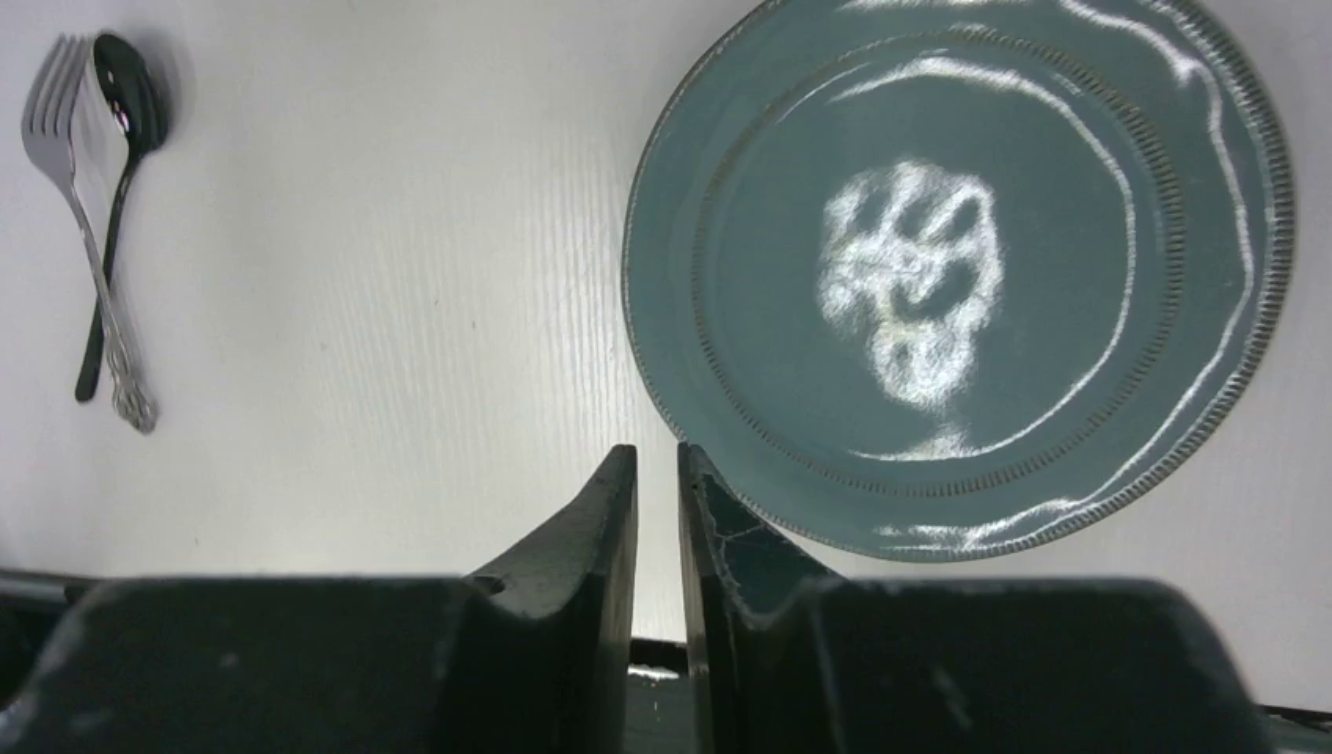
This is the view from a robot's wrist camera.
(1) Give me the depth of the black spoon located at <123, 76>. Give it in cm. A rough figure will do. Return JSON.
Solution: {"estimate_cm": 30}
